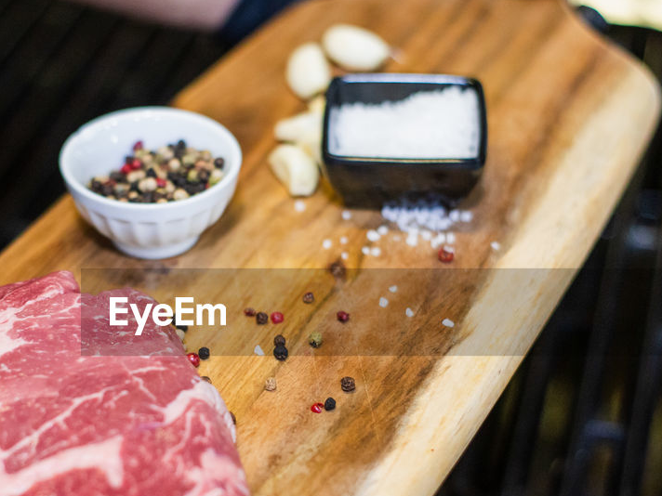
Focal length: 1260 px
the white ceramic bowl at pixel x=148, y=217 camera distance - 57 cm.
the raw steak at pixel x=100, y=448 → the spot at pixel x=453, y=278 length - 19 cm.
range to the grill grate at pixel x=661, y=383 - 66 cm.
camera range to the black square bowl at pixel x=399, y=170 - 59 cm.
